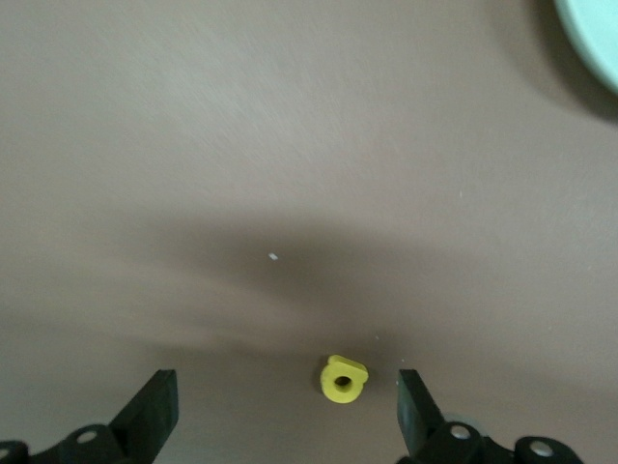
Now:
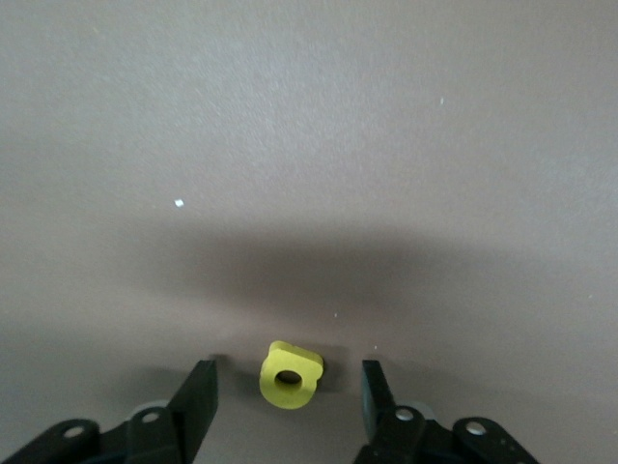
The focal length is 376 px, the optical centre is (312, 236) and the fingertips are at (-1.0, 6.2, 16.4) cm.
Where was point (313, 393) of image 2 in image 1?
[360, 392]
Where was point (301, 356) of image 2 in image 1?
[353, 366]
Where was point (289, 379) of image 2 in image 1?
[342, 382]
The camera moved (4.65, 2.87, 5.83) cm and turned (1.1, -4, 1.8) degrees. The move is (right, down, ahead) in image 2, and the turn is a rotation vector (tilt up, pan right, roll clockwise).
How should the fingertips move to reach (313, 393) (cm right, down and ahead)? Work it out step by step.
In image 1: (360, 392)
Lens distortion: small
Without the rotation = (360, 392) rotated by (-1.1, 4, -1.8) degrees = (393, 400)
Shift in x = 393 - 313 = 80 px
Pixels from centre = 393 - 312 = 81 px
Depth = (focal length × move right - pixels from centre × move ahead) / shift = (376 × 4.65 - 81 × 5.83) / 80 = (1748.4 - 472.23) / 80 = 1276.17 / 80 = 16.0 cm
Right of the camera = (x - centre x) × depth / focal length = (313 - 312) × 16.0 / 376 = 0.0 cm
Down from the camera = (y - centre y) × depth / focal length = (393 - 236) × 16.0 / 376 = 6.7 cm
From the fingertips = (right, down, depth) - fingertips = (0.0, 6.7, 16.0) - (-1.0, 6.2, 16.4) = (1.0, 0.5, -0.4) cm
Is that point where the fingertips would close? yes
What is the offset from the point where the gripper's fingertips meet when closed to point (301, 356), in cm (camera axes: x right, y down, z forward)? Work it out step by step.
In image 1: (353, 366)
Lens distortion: small
Without the rotation = (353, 366) rotated by (-1.1, 4, -1.8) degrees = (384, 374)
Shift in x = 384 - 301 = 83 px
Pixels from centre = 384 - 312 = 72 px
Depth = (focal length × move right - pixels from centre × move ahead) / shift = (376 × 4.65 - 72 × 5.83) / 83 = (1748.4 - 419.76) / 83 = 1328.64 / 83 = 16.0 cm
Right of the camera = (x - centre x) × depth / focal length = (301 - 312) × 16.0 / 376 = -0.5 cm
Down from the camera = (y - centre y) × depth / focal length = (356 - 236) × 16.0 / 376 = 5.1 cm
From the fingertips = (right, down, depth) - fingertips = (-0.5, 5.1, 16.0) - (-1.0, 6.2, 16.4) = (0.5, -1.1, -0.4) cm
Is that point where the fingertips would close? maybe
